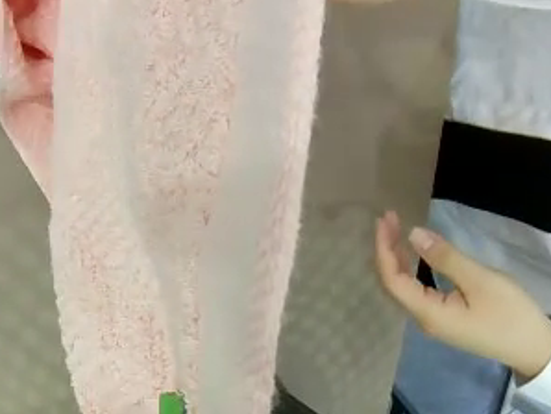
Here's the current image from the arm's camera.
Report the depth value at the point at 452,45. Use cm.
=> 61.1 centimeters
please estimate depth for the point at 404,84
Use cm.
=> 59.8 centimeters
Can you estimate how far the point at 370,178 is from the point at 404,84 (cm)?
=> 9.1 centimeters
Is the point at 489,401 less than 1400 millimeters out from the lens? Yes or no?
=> no
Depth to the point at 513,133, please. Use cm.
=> 55.8 centimeters
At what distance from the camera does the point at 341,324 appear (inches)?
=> 24.6 inches
